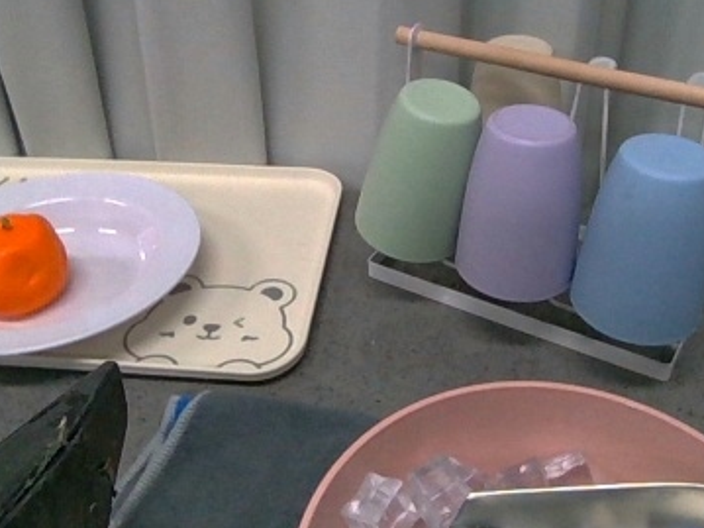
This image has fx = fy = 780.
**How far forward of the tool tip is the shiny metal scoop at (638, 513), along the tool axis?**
about 12.6cm

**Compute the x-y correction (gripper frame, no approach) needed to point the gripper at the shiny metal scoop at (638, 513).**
right: 9.8cm, down: 18.4cm

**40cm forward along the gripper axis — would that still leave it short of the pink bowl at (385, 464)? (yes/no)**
no

